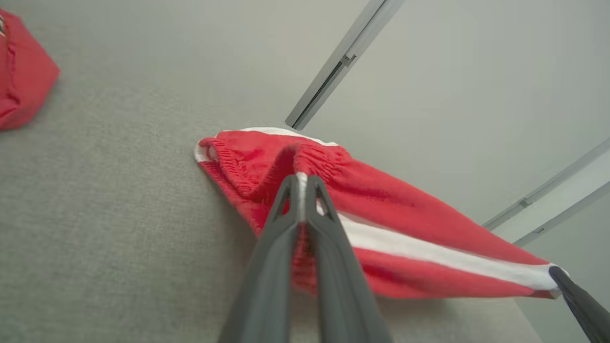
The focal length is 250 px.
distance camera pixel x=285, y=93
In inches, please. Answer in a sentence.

From the viewpoint of this photo, pixel x=285, y=93 is 27.1 inches away.

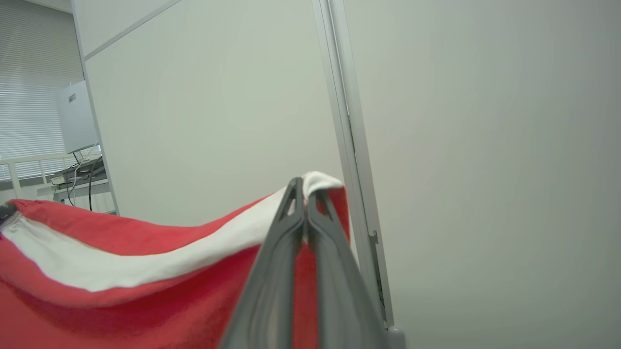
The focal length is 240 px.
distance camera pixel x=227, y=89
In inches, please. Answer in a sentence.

From the viewpoint of this photo, pixel x=227, y=89 is 28.1 inches away.

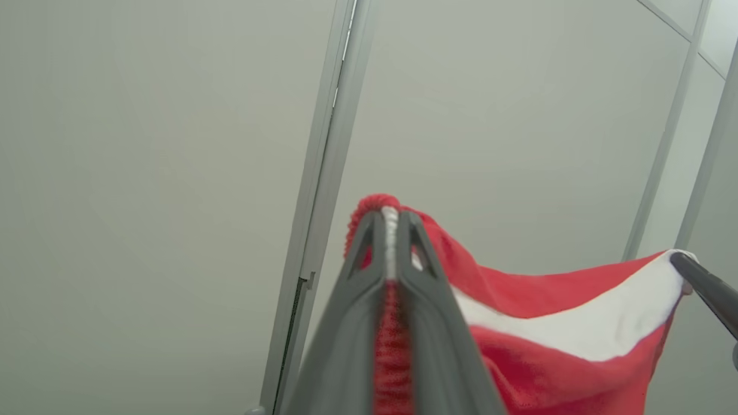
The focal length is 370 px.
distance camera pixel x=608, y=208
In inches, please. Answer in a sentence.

From the viewpoint of this photo, pixel x=608, y=208 is 39.4 inches away.

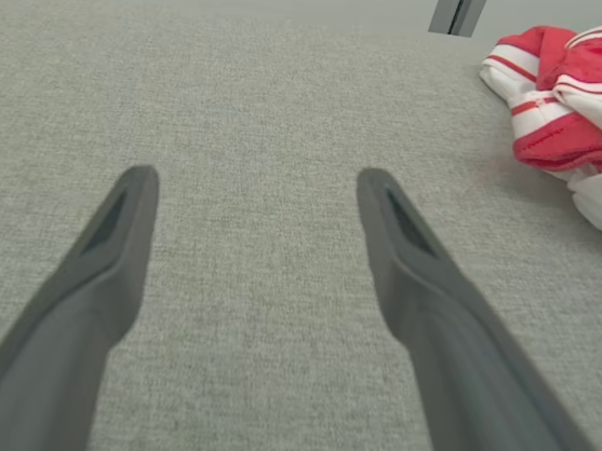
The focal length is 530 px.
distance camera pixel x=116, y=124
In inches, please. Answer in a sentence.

From the viewpoint of this photo, pixel x=116, y=124 is 9.8 inches away.

